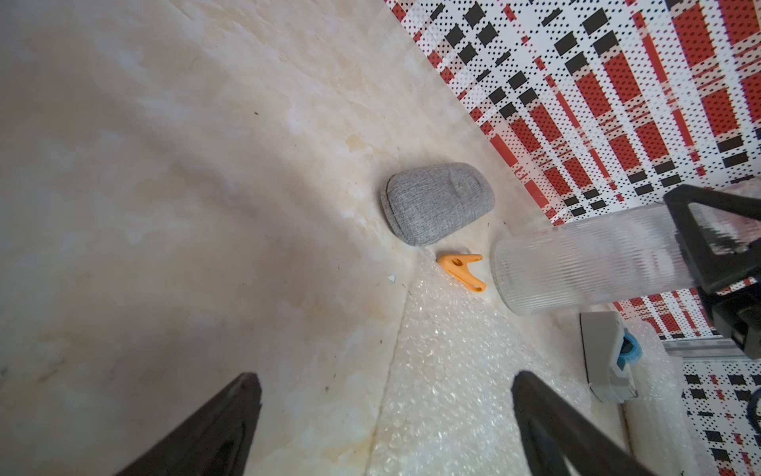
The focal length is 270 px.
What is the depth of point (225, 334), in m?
0.126
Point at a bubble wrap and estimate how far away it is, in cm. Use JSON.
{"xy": [448, 427], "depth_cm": 19.3}
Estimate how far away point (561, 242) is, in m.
0.261
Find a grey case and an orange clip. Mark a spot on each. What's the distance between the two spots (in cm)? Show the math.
Grey case: at (434, 199), depth ≈ 21.1 cm
Orange clip: at (453, 263), depth ≈ 25.0 cm
Difference across the image ≈ 5.7 cm
Depth difference = 25.0 - 21.1 = 3.9 cm
Total distance = √(difference across the image² + depth difference²) = √(5.7² + 3.9²) = 6.9 cm
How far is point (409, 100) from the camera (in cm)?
31.0
